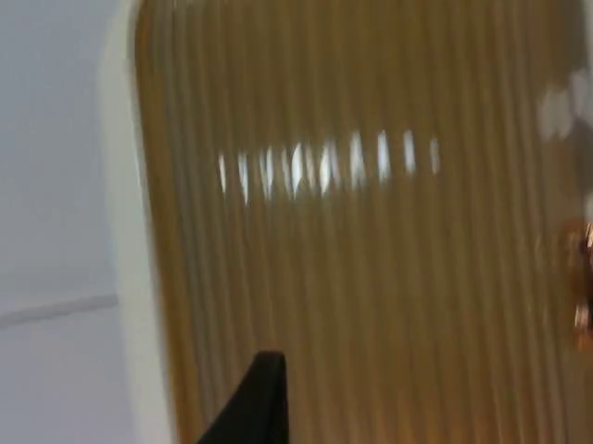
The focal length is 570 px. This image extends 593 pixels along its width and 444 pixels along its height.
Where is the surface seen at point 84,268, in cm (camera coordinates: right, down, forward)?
(-15.1, 2.6, 40.2)

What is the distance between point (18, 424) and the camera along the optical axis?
1.345 ft

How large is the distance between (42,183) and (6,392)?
0.503 ft

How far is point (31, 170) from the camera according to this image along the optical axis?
0.412 m

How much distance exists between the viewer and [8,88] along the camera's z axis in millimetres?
412

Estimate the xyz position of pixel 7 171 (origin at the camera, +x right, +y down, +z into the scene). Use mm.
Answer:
(-212, -44, 417)

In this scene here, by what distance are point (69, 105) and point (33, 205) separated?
0.252ft

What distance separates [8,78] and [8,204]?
0.091m

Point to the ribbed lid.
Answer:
(371, 278)

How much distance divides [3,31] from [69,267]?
0.177 meters

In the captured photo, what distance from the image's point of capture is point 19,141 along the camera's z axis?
41.3 centimetres

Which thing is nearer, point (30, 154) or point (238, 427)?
point (238, 427)

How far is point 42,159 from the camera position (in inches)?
16.11

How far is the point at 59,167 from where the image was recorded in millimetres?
405

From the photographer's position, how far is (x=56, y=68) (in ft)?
1.323

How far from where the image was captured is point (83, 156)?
400 mm

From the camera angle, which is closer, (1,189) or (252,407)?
(252,407)
